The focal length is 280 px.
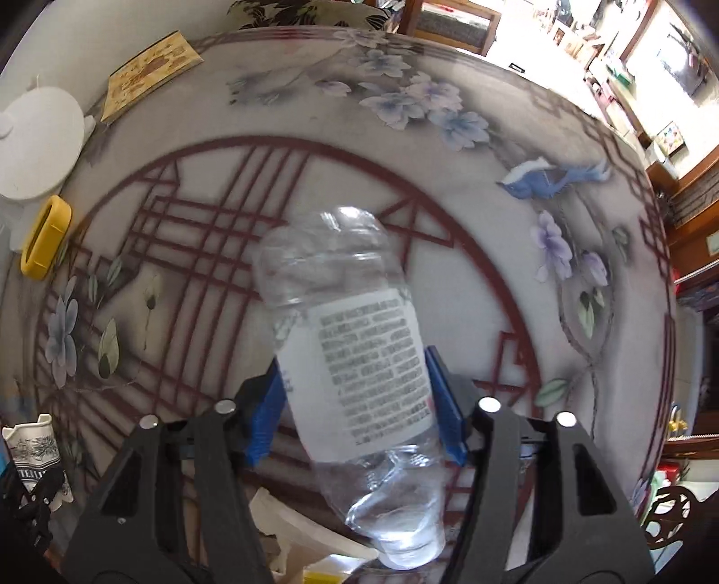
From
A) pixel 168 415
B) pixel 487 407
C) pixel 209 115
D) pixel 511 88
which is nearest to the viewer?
pixel 487 407

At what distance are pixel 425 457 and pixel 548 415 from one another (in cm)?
10.3

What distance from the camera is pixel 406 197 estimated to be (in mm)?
165

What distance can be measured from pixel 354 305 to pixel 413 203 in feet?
0.325

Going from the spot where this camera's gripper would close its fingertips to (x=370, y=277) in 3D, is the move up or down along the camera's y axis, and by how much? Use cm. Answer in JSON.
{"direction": "up", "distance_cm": 3.8}

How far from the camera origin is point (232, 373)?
0.429ft

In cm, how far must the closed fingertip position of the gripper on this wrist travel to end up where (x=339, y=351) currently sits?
4.6

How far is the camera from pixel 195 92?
201 mm

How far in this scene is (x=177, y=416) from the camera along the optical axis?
0.121m

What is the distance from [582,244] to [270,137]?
0.835 ft

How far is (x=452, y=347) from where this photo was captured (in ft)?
0.458

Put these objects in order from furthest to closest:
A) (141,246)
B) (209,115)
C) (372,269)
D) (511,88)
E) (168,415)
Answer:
(511,88) > (209,115) > (141,246) > (168,415) > (372,269)

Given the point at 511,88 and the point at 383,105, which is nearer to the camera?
the point at 383,105

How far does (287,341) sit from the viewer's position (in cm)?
8.6

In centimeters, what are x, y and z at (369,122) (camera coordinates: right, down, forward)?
(0.9, -12.0, 18.4)

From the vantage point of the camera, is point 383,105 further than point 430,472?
Yes

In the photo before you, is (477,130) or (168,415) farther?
(477,130)

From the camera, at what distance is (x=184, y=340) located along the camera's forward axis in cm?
13.4

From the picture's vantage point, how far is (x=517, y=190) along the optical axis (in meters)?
0.173

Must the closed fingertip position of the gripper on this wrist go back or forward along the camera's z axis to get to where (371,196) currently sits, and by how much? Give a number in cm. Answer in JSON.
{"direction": "forward", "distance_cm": 3.5}

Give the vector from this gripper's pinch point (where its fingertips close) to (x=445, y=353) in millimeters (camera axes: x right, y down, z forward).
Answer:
(46, 2, 9)

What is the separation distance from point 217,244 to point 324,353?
110 millimetres

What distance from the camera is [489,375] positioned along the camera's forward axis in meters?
0.135

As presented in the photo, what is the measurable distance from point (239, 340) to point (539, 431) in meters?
0.142

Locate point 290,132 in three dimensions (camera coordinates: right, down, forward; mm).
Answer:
(-49, -110, 179)

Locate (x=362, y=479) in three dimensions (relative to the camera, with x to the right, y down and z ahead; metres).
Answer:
(0.002, 0.073, 0.083)

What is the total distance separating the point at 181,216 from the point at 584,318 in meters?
0.290
